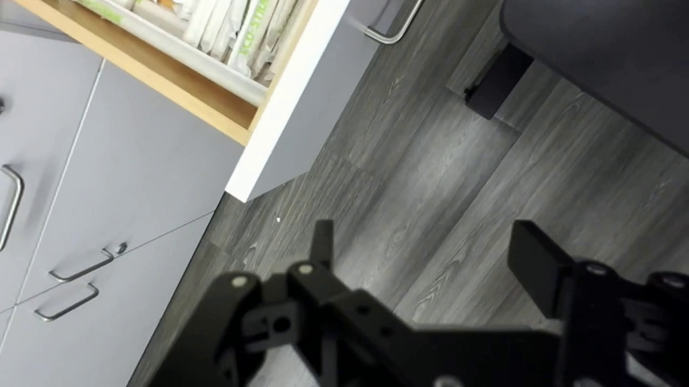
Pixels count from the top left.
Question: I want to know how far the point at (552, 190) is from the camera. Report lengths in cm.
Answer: 102.5 cm.

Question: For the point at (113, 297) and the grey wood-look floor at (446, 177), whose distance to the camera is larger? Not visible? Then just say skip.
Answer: The grey wood-look floor at (446, 177).

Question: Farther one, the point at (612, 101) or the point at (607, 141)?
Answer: The point at (607, 141).

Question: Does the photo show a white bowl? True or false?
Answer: False.

